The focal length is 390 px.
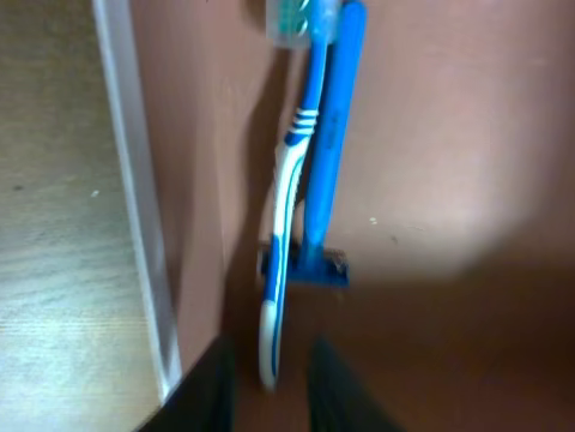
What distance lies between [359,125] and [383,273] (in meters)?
0.071

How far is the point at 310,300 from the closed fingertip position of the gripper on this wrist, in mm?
100

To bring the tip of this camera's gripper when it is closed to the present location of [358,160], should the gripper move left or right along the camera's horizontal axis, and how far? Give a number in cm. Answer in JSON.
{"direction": "right", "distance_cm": 3.5}

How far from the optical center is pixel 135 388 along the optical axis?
0.708 feet

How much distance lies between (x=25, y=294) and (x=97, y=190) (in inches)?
2.90

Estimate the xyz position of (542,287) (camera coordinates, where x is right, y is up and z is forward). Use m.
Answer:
(0.123, -0.035, 0.191)

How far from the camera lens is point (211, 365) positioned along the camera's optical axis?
7.5cm

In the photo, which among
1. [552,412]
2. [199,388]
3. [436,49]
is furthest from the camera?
[552,412]

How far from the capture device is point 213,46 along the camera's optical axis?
0.495ft

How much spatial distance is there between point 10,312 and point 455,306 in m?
0.229

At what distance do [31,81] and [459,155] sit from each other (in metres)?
0.182

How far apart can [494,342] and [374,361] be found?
6.3cm

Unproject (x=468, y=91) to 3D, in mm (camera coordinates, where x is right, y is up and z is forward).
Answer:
(73, 50, 159)

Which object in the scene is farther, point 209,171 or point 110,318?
point 110,318

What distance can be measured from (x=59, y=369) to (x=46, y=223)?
0.089m

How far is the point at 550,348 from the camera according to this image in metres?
0.203

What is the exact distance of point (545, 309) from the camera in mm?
195

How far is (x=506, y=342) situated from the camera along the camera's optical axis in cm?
20.3

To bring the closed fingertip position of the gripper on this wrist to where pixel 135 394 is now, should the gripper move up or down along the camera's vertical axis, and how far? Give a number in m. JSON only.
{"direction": "down", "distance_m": 0.068}

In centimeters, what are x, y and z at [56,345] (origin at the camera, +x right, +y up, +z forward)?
(-12.5, -7.0, 20.5)

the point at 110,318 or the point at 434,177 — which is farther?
the point at 110,318

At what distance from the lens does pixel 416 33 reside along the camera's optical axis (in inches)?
5.97

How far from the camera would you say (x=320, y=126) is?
0.506ft

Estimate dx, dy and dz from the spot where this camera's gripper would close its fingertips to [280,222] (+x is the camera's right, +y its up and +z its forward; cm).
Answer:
(0.1, 3.1, 7.0)

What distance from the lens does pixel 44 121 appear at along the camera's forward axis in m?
0.162

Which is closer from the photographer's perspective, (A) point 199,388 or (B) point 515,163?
(A) point 199,388

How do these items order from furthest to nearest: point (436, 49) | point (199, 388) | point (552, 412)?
point (552, 412)
point (436, 49)
point (199, 388)
